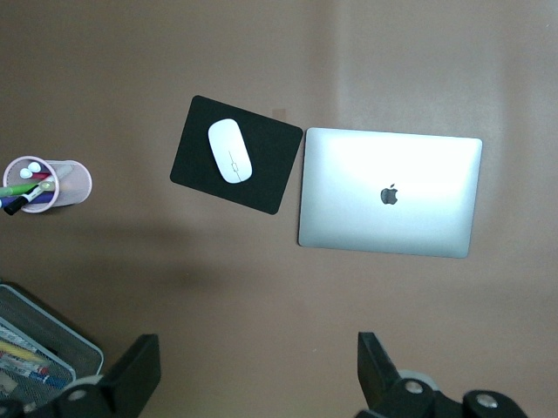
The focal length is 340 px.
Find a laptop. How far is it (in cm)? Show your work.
Pixel: (382, 192)
Edges: (303, 186), (474, 198)
Apparent span = sqrt((474 - 303)**2 + (198 - 186)**2) = 171 px
Physical span ~ 29.9 cm
Distance from the camera = focal length * physical span / apparent span = 340 * 29.9 / 171 = 59.5 cm
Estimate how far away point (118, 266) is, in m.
0.645
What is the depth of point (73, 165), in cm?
61.0
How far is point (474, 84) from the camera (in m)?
0.571
